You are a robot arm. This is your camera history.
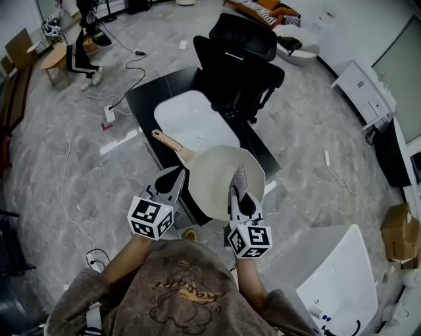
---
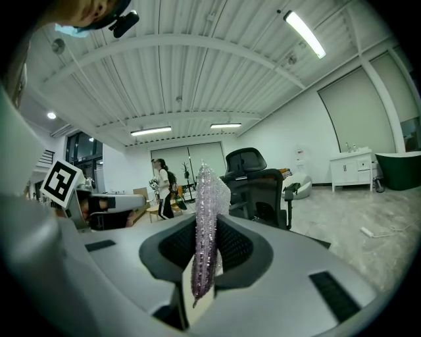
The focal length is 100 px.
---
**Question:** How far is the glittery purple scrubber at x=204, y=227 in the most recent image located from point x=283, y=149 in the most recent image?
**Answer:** Approx. 383 cm

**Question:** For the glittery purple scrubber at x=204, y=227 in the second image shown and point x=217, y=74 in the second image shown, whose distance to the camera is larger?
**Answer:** Point x=217, y=74 in the second image shown

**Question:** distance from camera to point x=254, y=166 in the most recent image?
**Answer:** Approx. 67 cm

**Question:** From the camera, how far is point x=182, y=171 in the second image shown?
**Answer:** Approx. 429 cm

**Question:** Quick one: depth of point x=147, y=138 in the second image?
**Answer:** Approx. 358 cm

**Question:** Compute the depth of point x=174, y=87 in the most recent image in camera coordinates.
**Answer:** Approx. 167 cm

